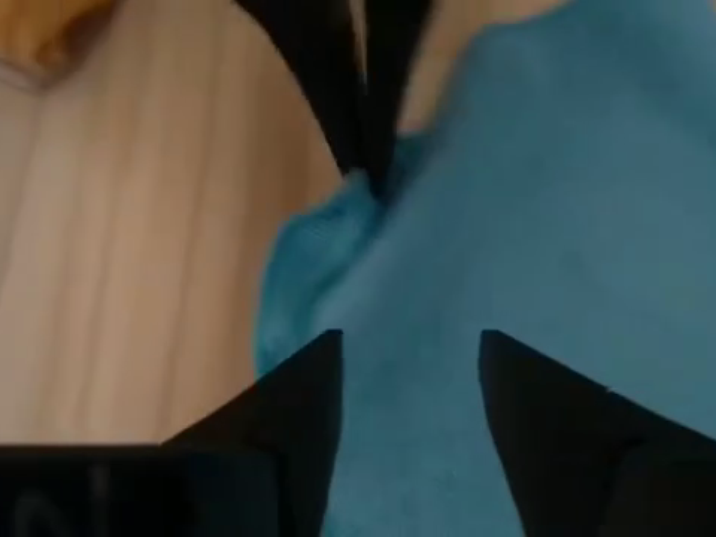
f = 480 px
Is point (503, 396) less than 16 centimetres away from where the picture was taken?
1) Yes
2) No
1)

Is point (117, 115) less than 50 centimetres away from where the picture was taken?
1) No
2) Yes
2)

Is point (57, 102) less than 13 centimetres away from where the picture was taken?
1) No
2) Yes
1)

